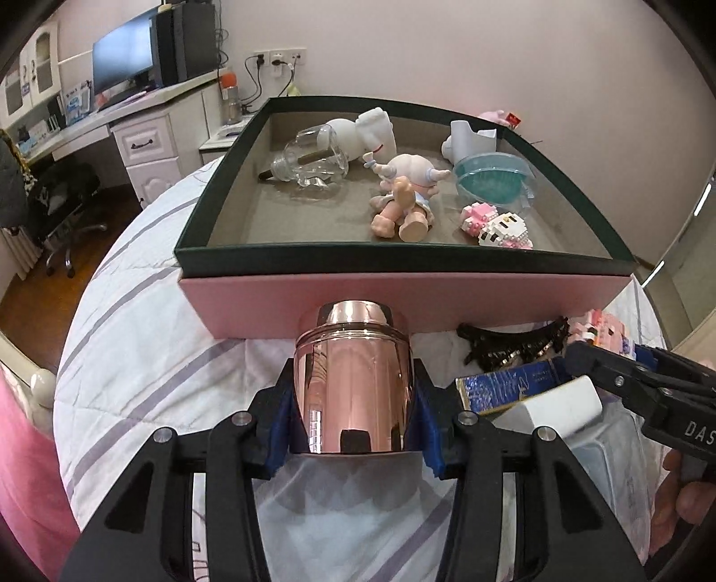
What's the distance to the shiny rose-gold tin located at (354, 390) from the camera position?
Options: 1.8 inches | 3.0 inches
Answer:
3.0 inches
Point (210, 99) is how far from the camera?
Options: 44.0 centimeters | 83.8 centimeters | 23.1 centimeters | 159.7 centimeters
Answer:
83.8 centimeters
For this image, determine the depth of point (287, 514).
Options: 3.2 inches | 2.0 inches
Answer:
3.2 inches
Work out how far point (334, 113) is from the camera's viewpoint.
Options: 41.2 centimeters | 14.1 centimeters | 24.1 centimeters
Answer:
24.1 centimeters
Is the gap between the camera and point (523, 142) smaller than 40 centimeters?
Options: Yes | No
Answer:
Yes
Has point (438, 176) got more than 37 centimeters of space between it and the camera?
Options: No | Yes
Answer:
No
